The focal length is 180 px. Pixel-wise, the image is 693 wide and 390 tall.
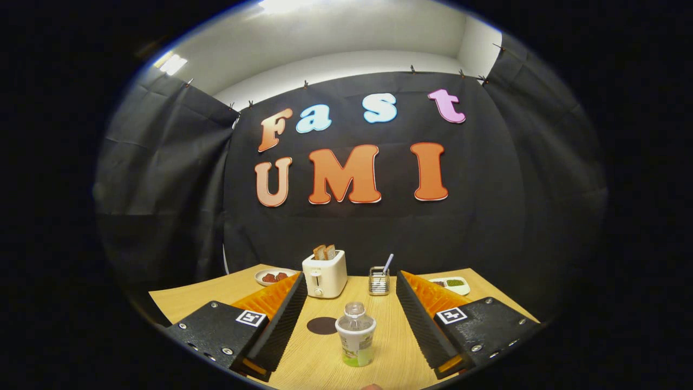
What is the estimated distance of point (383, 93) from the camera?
2.291ft

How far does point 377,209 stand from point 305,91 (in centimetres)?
89.4

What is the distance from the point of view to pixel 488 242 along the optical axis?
53.0cm

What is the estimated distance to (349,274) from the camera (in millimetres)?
667

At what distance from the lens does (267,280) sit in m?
0.543

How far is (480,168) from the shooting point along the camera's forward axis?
1.829 ft

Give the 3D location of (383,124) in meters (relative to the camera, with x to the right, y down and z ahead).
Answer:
(0.137, -0.374, 0.677)

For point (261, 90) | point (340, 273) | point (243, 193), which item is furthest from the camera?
point (261, 90)

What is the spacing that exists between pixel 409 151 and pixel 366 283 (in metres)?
0.578

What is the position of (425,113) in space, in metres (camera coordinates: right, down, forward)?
(0.325, -0.442, 0.634)

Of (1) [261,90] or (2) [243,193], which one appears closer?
(2) [243,193]

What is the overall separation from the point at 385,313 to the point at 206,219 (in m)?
1.067

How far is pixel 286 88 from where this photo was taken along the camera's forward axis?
0.960 meters

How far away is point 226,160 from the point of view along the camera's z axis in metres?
0.948

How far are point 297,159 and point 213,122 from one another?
86.6cm

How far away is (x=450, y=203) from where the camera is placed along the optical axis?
1.924 ft

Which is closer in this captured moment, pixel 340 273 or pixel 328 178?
pixel 340 273
